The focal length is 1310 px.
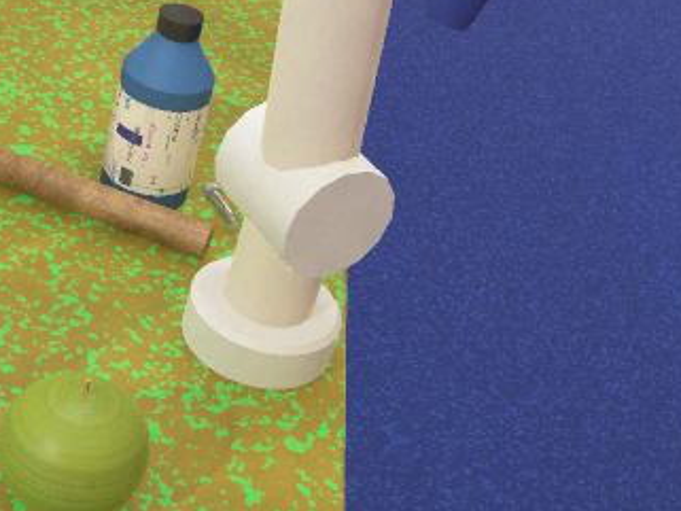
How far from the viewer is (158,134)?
864 mm

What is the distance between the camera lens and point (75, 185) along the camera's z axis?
2.823ft

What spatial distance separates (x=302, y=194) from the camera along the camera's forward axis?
705 millimetres

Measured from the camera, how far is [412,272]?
2.465 m

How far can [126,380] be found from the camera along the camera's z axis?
755mm

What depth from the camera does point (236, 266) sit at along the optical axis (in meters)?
0.772

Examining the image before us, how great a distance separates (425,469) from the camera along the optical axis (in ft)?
6.666
